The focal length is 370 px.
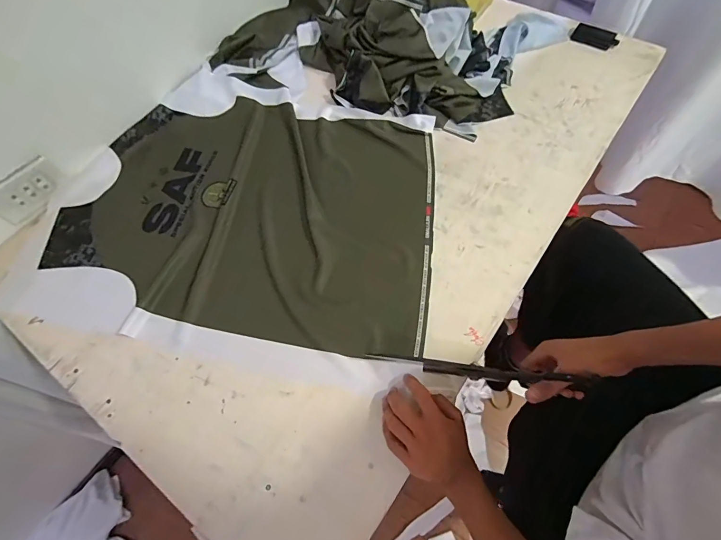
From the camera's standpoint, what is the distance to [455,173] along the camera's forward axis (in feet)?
2.268

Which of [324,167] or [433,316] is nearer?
[433,316]

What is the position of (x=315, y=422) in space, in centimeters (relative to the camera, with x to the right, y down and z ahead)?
(-6.2, 21.2, 51.3)

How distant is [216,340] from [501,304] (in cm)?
43.9

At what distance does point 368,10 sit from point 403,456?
0.815 m

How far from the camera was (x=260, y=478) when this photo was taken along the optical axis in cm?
48.4

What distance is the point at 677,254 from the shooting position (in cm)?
148.8

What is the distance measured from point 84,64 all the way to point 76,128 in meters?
0.112

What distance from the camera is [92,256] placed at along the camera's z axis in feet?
2.185

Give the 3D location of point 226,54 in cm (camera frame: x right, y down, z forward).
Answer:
(-28.5, -45.9, 82.0)

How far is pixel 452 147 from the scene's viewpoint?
2.369ft

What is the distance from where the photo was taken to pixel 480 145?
72.1 cm

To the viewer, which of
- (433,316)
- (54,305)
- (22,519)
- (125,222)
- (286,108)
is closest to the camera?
(433,316)

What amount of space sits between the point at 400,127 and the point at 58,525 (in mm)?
1495

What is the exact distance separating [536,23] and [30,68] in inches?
38.90

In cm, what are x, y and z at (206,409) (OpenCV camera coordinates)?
(-21.7, 19.7, 53.0)

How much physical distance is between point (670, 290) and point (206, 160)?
84.1 centimetres

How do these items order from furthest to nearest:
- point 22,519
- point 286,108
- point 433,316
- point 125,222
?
point 22,519 → point 286,108 → point 125,222 → point 433,316

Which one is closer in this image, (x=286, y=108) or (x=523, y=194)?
(x=523, y=194)

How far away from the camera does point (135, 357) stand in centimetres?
57.9

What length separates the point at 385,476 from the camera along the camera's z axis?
0.478m

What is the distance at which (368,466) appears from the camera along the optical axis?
1.592ft

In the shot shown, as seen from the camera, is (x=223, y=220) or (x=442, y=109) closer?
(x=223, y=220)
